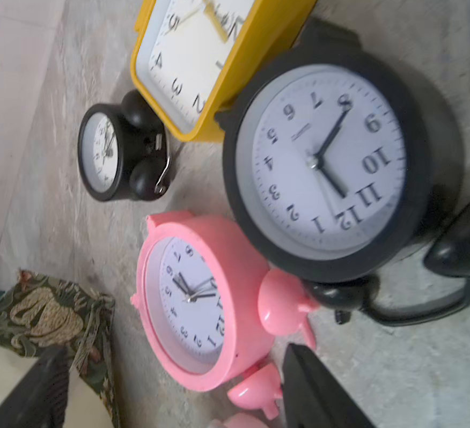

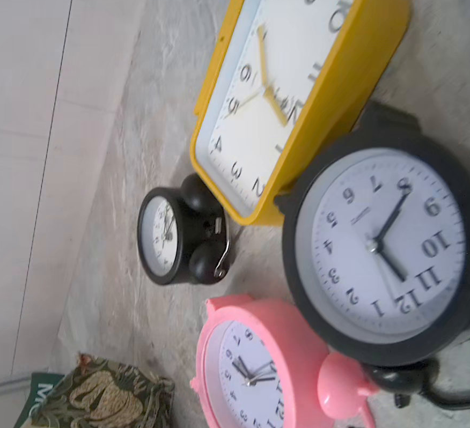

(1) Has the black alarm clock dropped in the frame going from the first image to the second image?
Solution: yes
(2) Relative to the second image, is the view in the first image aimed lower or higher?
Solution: lower
